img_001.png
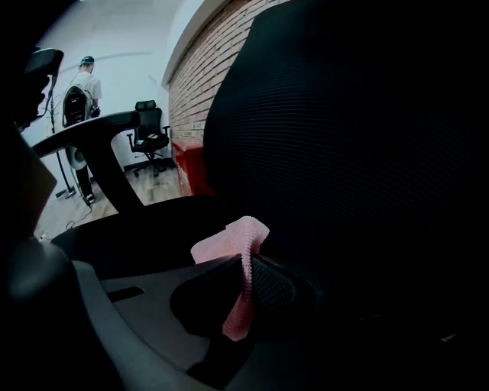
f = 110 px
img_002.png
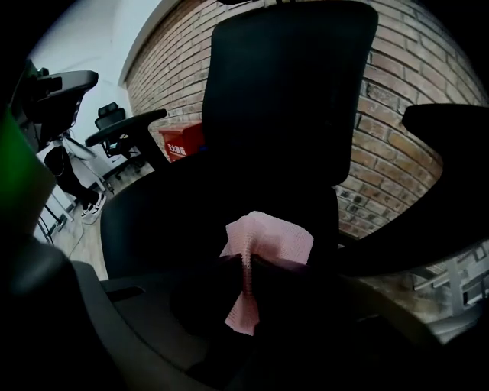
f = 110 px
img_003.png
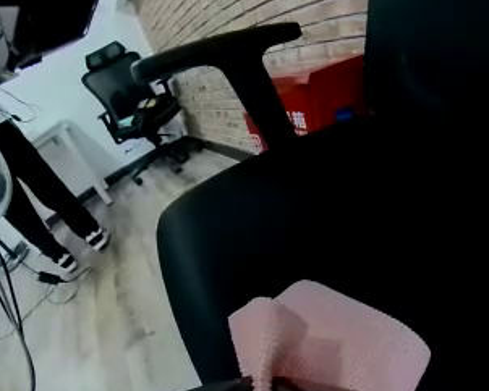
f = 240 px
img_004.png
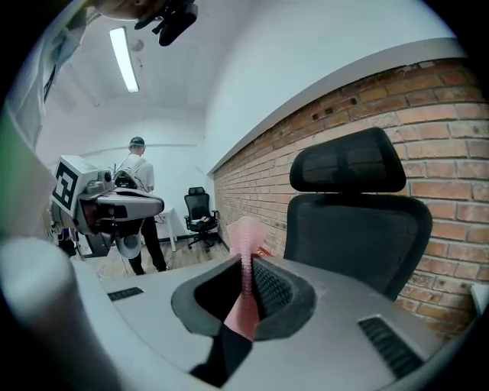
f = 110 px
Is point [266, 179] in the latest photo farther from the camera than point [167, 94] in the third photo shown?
no
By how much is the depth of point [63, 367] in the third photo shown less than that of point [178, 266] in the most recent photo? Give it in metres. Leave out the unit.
0.740
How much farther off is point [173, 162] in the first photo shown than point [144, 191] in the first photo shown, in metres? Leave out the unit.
0.699
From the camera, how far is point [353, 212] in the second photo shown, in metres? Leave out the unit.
0.426
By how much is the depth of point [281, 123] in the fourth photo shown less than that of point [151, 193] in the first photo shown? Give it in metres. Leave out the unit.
0.398
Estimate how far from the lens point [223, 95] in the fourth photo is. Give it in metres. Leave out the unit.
1.239
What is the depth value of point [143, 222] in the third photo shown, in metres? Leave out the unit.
1.472
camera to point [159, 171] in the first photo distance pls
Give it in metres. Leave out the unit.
1.569
